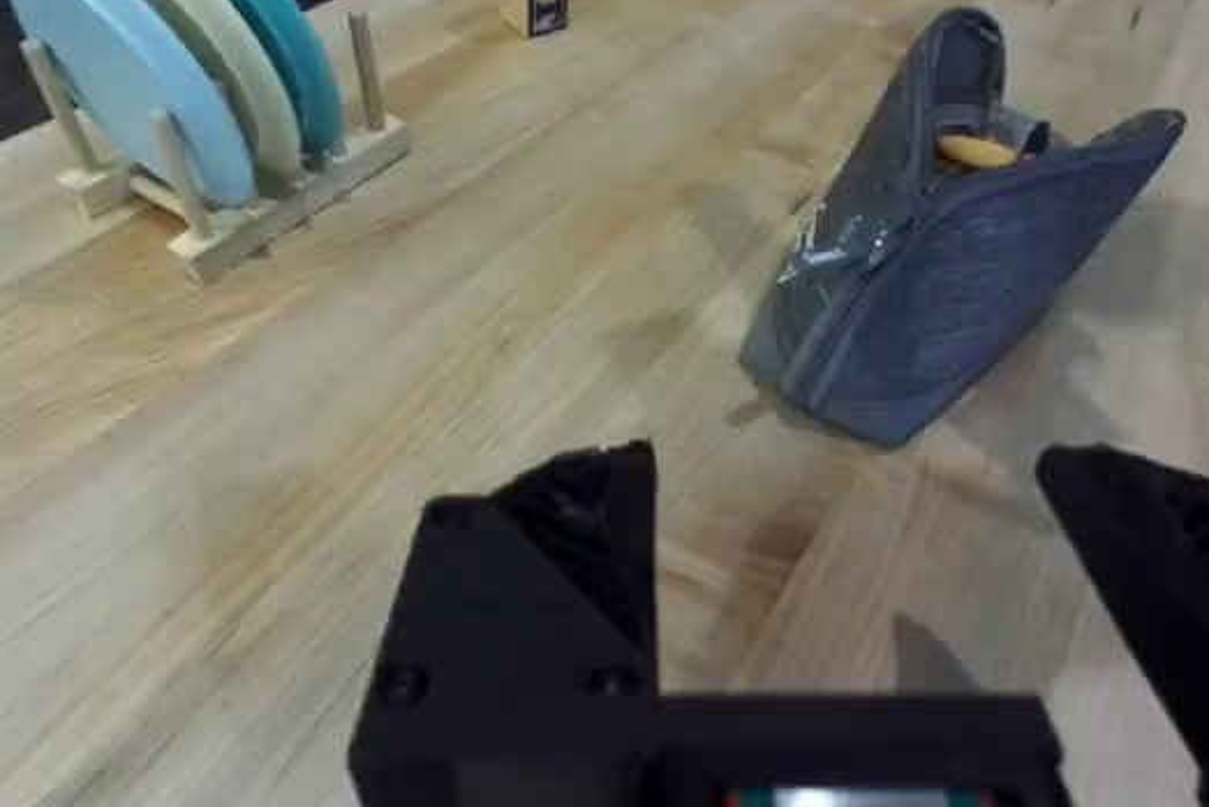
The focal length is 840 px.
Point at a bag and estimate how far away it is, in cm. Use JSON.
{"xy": [969, 230], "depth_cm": 30.5}
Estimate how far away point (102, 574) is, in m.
0.262
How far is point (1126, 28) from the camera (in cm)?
62.8
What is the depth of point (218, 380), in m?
0.316
